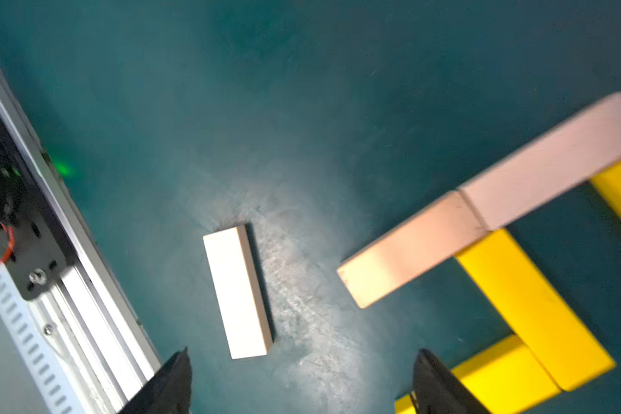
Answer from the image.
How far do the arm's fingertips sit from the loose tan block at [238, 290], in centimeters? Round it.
13
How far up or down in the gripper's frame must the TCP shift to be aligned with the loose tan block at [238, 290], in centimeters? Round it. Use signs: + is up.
-6
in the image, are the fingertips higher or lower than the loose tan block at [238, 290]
lower
